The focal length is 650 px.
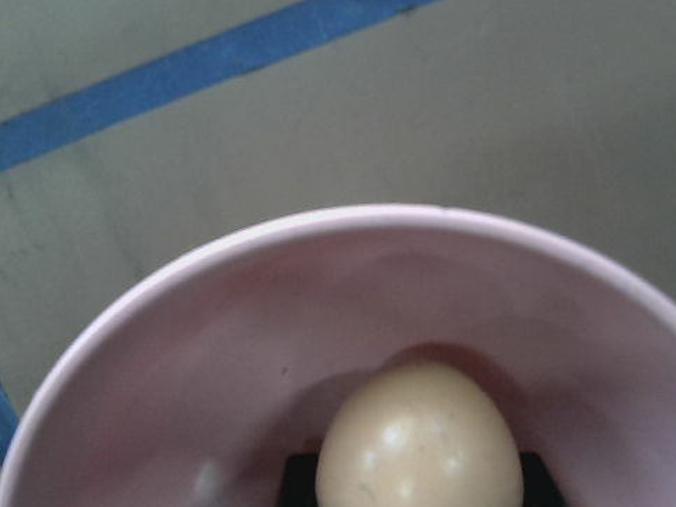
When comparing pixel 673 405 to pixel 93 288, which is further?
pixel 93 288

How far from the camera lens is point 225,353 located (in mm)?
146

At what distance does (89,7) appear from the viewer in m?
0.148

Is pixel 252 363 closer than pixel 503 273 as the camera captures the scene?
No

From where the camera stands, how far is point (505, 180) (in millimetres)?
148

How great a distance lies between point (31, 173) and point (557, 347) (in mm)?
126

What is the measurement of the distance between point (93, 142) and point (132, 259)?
0.028 metres

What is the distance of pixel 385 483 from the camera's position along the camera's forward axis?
0.119m

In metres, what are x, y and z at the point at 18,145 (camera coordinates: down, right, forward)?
(-0.025, -0.074, 0.155)

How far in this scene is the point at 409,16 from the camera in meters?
0.144

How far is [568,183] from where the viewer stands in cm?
14.7

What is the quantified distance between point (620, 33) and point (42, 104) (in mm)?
132

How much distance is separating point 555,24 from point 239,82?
0.235ft

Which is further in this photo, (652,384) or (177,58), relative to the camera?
(177,58)

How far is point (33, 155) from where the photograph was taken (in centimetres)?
15.5

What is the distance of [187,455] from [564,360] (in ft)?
0.283

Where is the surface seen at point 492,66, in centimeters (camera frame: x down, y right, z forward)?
(-4.2, 3.4, 14.4)

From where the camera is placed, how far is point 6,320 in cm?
16.2

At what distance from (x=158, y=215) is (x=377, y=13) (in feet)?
0.225

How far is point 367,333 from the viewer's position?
0.148 metres

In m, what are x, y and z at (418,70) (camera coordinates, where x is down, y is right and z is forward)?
(-0.041, 0.018, 0.145)
